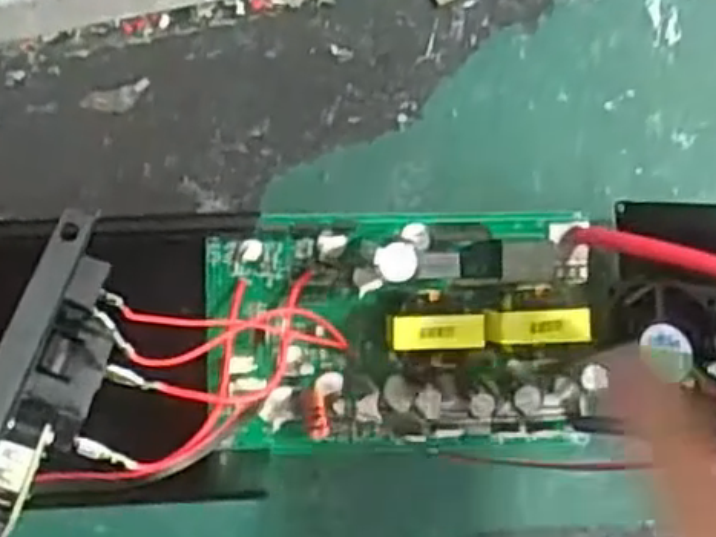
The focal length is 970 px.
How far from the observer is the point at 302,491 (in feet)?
1.321

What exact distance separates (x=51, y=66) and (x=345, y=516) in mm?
219

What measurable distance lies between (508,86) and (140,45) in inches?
5.84

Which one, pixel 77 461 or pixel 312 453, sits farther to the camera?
pixel 312 453

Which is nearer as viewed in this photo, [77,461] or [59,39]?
[77,461]

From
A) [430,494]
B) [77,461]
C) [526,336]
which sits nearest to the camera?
[77,461]

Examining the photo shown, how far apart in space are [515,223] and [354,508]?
136mm

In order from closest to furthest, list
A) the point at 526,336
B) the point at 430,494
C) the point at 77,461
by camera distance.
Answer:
the point at 77,461, the point at 526,336, the point at 430,494

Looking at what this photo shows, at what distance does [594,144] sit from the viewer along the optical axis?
397 mm

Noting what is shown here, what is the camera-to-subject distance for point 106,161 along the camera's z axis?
0.383 metres

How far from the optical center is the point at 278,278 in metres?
0.385

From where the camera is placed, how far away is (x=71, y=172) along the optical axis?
1.254 feet

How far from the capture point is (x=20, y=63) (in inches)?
14.82

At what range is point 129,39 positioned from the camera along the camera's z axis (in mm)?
380

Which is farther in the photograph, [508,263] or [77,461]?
[508,263]

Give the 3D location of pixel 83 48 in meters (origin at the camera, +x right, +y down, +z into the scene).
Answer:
(-0.109, -0.087, 0.379)

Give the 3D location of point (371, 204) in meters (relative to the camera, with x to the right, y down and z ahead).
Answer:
(0.006, -0.026, 0.395)

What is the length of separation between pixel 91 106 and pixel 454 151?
0.147 m

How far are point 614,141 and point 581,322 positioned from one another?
8.1 centimetres

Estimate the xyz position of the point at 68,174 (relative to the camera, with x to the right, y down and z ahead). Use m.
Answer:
(-0.115, -0.038, 0.382)

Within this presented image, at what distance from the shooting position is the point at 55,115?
38.0cm

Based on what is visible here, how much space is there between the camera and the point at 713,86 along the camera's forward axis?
396 millimetres

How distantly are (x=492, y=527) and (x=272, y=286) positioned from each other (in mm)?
141
